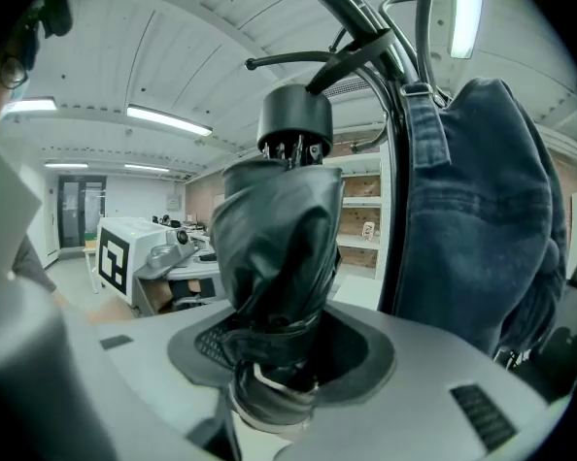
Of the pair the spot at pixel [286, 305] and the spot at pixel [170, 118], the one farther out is the spot at pixel [170, 118].
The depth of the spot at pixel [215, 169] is 360.8 centimetres.
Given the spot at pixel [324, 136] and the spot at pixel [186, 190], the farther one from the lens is the spot at pixel [186, 190].
